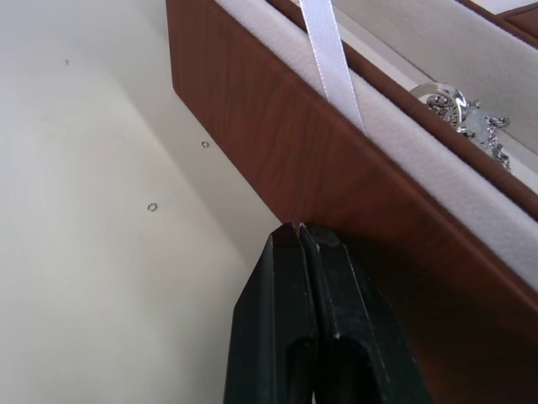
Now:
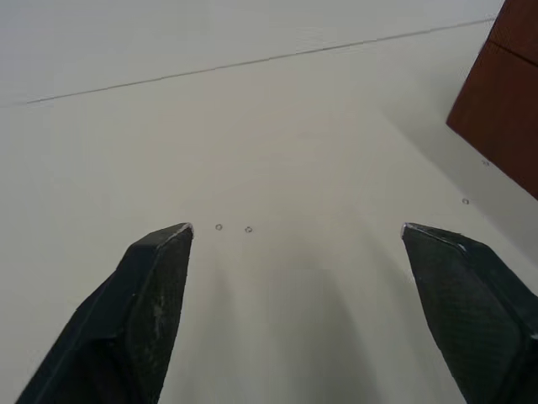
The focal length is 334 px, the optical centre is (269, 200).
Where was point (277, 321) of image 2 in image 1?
out of view
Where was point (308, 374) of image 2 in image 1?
out of view
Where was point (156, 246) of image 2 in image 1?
on the gripper
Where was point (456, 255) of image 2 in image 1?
on the gripper
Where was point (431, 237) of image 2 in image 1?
on the gripper
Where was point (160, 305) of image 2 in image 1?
on the gripper
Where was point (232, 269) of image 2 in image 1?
out of view
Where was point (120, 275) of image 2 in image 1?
on the gripper
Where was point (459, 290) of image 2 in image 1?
on the gripper
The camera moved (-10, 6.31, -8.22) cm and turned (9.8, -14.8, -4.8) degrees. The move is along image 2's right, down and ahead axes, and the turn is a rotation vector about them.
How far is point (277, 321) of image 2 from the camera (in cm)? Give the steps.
Match in image 1: out of view, so can't triangulate
Depth by eye: about 12.4 cm
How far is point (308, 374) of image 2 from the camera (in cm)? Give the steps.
Match in image 1: out of view, so can't triangulate
Depth by eye: about 11.2 cm
